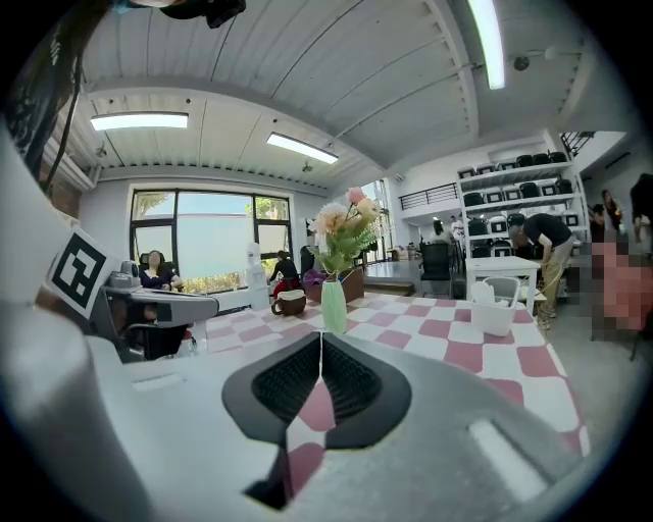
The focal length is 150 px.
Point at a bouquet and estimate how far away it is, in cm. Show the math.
Location: (343, 230)
Opposite edges: (321, 209), (361, 249)
Size in pixels = √((361 − 321)² + (249 − 209)²) = 57 px
True size ≈ 12.1 cm
Depth = focal length × true size / size in pixels = 150 × 12.1 / 57 = 31.8 cm
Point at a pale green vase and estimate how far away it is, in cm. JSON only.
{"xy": [334, 305], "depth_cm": 31.7}
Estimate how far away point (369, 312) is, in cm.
43.6
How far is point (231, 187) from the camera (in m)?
2.817
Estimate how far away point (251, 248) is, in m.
2.801
